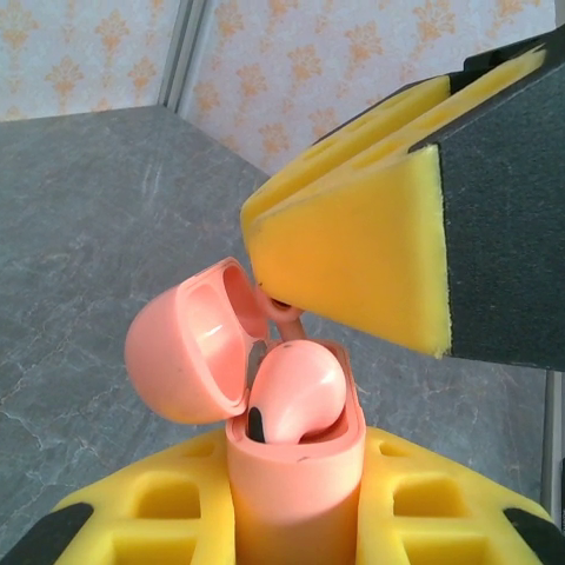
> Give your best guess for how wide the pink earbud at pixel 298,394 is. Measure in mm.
14 millimetres
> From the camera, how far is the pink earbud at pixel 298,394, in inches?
2.6 inches
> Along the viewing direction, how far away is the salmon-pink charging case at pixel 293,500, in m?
0.062 metres
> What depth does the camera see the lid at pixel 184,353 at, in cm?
5.9 centimetres
